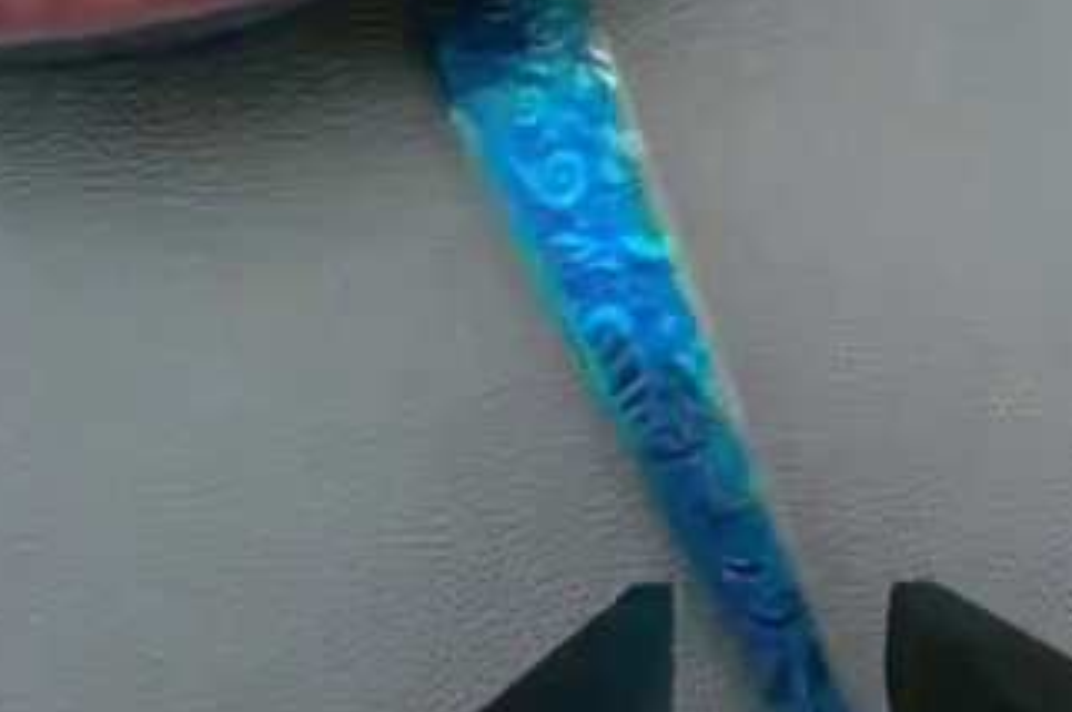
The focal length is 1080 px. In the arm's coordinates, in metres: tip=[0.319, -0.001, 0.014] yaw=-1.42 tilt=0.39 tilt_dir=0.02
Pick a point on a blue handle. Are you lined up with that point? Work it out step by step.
Blue handle: at (644, 407)
Going straight down, the gripper lands at: (759, 606)
Error right in the image ~ -0.014 m
Error up in the image ~ 0.023 m
Image right, in the arm's axes = (cos(yaw), sin(yaw)) = (cos(-1.42), sin(-1.42)) = (0.150, -0.989)
Image up, in the arm's axes = (-sin(yaw), cos(yaw)) = (0.989, 0.150)
Move = error right * image right + error up * image up = -0.014 * (0.150, -0.989) + 0.023 * (0.989, 0.150) = (0.021, 0.017) m
Goal = tip + move = (0.319, -0.001) + (0.021, 0.017) = (0.340, 0.016) m
Distance to move = sqrt(0.021**2 + 0.017**2) = 0.027 m
Lined up (within 0.02 m)? 0.027 >= 0.02, so no
